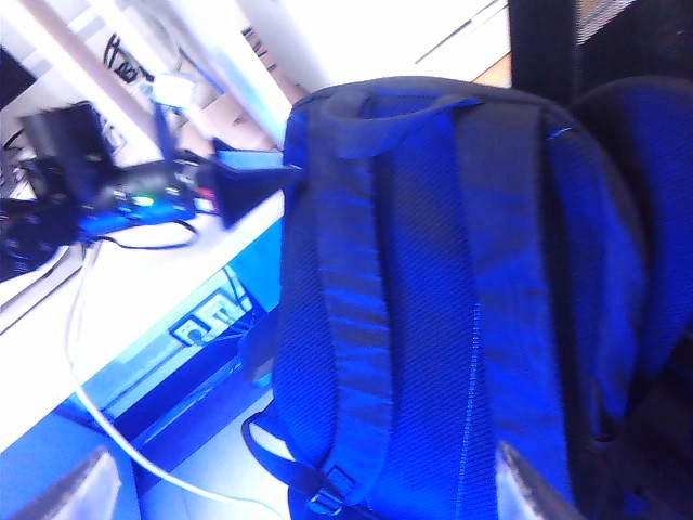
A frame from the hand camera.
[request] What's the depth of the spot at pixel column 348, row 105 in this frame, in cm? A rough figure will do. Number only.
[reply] 36
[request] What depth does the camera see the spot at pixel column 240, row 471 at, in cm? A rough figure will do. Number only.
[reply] 128
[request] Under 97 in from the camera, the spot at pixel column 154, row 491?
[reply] yes
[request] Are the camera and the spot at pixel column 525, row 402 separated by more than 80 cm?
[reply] no
